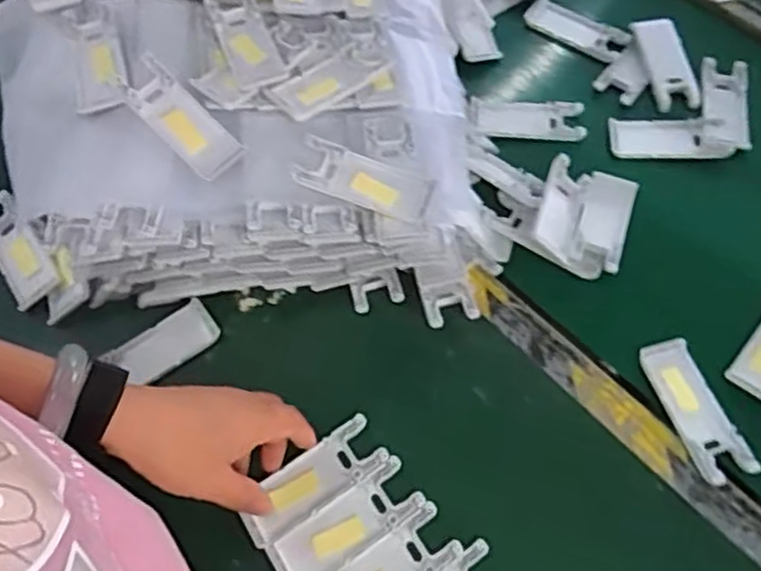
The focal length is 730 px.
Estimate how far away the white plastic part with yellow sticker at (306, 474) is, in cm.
51.3
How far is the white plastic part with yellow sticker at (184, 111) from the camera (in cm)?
54.3
